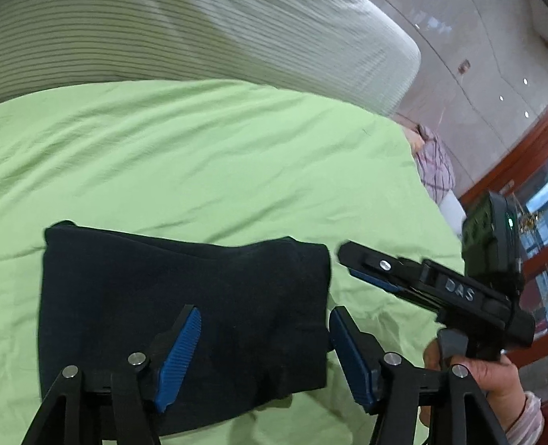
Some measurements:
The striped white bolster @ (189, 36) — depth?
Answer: Approximately 297 mm.
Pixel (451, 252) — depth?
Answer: Approximately 502 mm.
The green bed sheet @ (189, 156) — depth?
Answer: Approximately 299 mm.
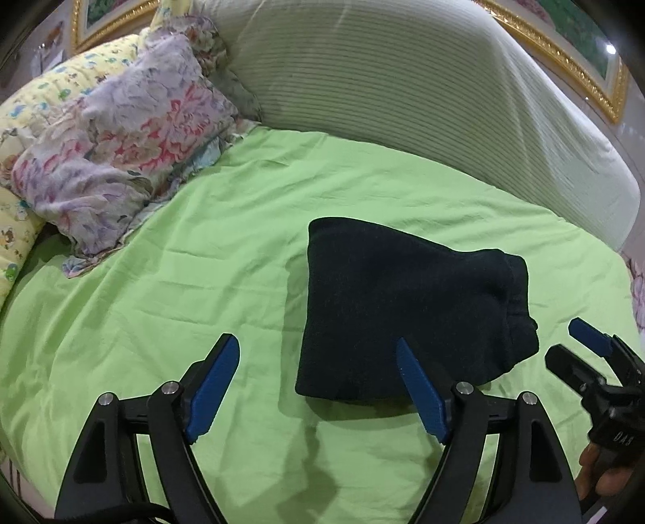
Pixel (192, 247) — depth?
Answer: Approximately 284 mm.
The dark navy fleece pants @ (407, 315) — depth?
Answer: Approximately 206 mm.
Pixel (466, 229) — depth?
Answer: Approximately 358 mm.
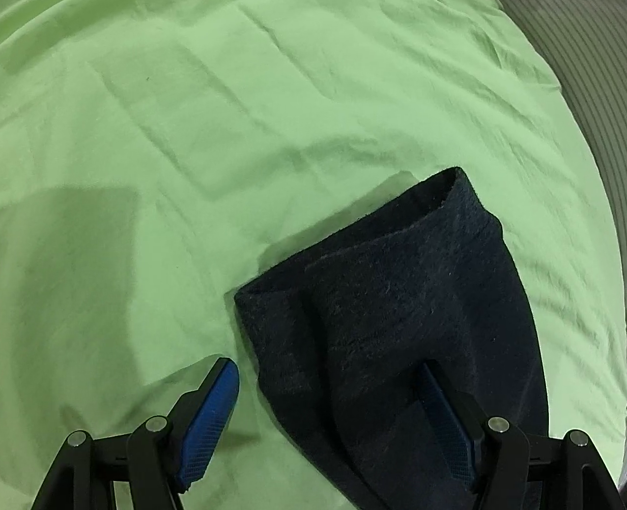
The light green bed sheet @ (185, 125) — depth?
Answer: Approximately 120 mm.
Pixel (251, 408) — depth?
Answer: Approximately 121 mm.
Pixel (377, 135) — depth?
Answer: Approximately 155 mm.
